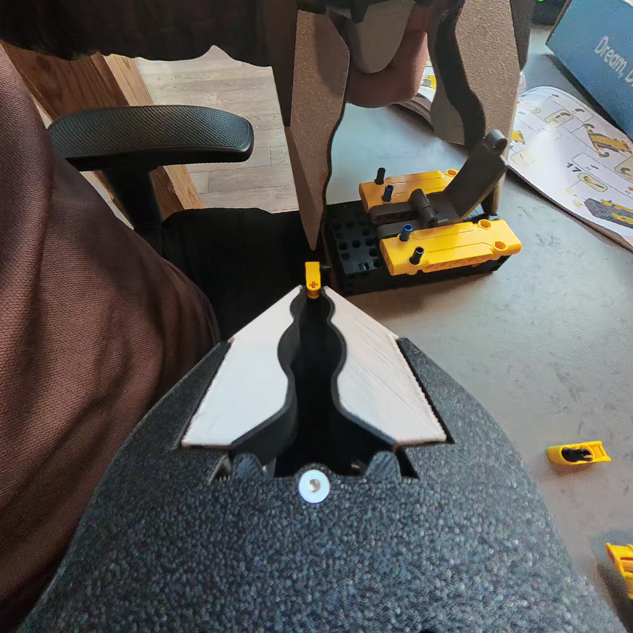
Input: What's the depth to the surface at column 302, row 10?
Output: 11.2 cm
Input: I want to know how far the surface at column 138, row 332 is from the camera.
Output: 17.5 cm
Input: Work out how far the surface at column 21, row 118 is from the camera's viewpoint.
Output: 13.4 cm
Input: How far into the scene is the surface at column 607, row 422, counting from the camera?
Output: 13.2 cm
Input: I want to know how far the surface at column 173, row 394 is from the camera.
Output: 7.5 cm
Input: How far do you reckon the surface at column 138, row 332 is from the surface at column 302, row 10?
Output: 18.8 cm
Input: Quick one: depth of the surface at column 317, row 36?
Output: 11.4 cm
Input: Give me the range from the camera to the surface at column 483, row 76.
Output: 12.3 cm
